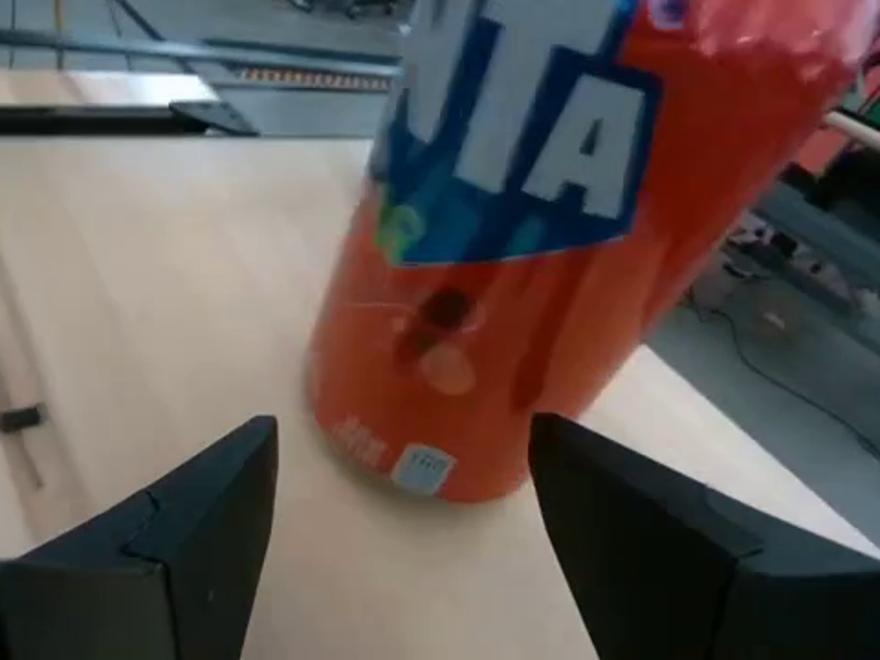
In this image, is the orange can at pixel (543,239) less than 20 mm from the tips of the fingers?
no
